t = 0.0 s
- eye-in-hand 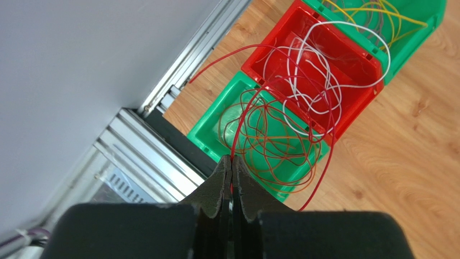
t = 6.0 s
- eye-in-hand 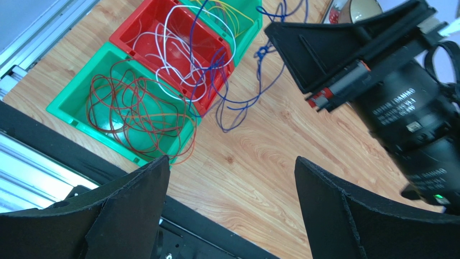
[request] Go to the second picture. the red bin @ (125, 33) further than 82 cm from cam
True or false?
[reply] false
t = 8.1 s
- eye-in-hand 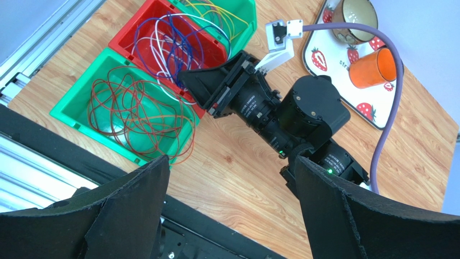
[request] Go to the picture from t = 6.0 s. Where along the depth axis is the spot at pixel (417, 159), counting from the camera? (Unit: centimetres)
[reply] 17.1 cm
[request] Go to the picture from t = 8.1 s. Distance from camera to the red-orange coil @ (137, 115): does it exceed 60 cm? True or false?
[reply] false
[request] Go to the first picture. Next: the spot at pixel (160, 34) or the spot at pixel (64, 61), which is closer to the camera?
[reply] the spot at pixel (64, 61)
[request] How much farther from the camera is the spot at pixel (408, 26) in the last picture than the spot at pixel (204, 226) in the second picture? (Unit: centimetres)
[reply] 21.3 cm
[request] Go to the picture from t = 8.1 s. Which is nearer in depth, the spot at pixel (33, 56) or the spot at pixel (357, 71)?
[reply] the spot at pixel (33, 56)
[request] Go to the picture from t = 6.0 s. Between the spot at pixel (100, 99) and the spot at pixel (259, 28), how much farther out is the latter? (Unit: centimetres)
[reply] 9.0 cm
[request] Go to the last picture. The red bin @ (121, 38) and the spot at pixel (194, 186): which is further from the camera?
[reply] the spot at pixel (194, 186)
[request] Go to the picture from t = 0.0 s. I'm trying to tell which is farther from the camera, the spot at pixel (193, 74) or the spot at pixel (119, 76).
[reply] the spot at pixel (193, 74)
